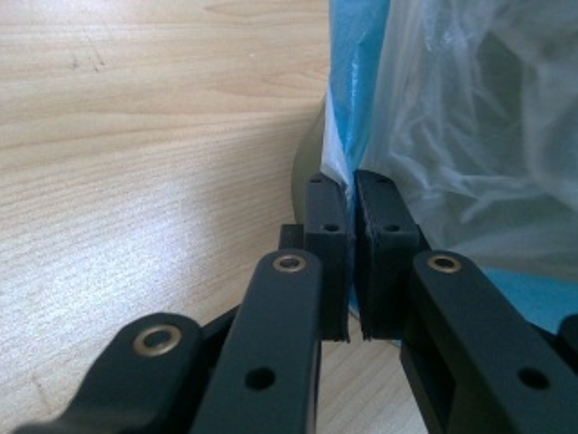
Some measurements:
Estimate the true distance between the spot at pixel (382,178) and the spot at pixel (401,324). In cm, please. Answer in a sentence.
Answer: As the crow flies, the spot at pixel (382,178) to the spot at pixel (401,324) is 4.7 centimetres.
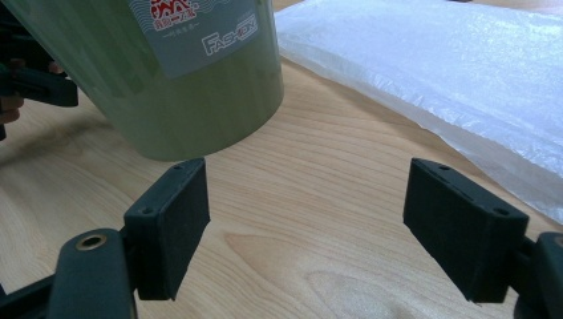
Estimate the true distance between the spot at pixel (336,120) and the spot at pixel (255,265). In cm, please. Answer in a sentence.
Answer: As the crow flies, the spot at pixel (336,120) to the spot at pixel (255,265) is 13.3 centimetres.
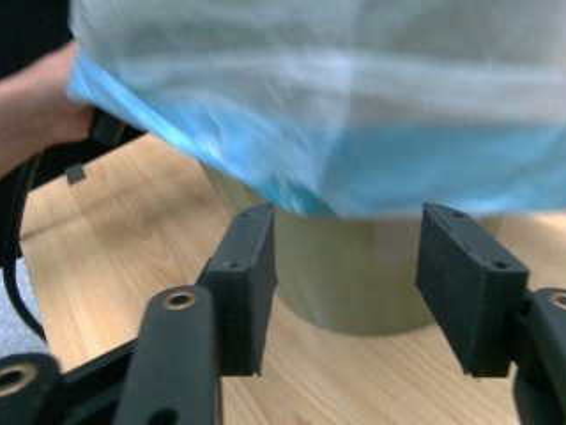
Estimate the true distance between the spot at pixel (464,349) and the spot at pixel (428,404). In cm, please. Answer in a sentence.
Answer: As the crow flies, the spot at pixel (464,349) to the spot at pixel (428,404) is 13.8 centimetres.
